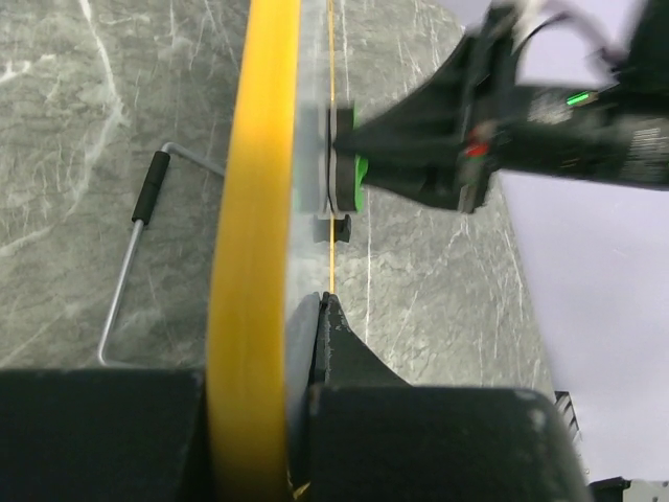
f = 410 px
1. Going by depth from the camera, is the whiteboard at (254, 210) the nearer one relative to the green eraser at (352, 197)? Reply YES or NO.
YES
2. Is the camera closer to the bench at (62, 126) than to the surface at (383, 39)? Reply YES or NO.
YES
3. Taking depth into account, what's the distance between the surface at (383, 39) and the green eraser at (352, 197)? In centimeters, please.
38.1cm
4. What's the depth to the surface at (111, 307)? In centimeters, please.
23.8cm
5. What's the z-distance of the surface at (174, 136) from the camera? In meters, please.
0.289m
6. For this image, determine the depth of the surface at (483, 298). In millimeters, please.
580mm
